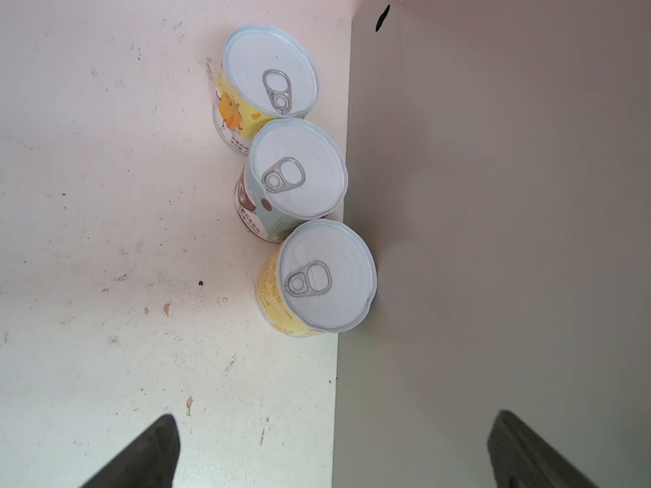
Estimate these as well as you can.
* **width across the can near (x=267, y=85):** 8.8 cm
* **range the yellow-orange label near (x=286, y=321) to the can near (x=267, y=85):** 16.3 cm
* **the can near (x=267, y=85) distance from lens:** 23.8 cm
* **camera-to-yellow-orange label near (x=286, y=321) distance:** 22.7 cm
